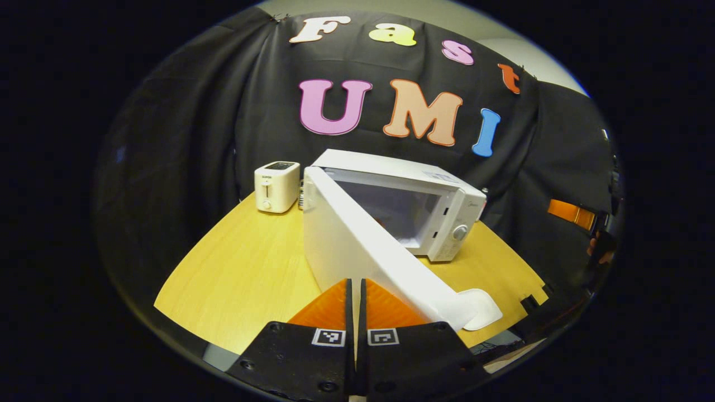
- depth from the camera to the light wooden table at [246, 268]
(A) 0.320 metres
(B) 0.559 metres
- A
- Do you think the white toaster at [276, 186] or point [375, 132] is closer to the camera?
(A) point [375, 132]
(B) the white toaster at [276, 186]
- B
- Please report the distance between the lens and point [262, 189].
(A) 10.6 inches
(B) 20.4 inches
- B
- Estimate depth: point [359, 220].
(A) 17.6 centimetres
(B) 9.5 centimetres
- A
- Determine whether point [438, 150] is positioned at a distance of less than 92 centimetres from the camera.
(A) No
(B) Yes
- B
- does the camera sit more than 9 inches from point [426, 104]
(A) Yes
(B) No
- A
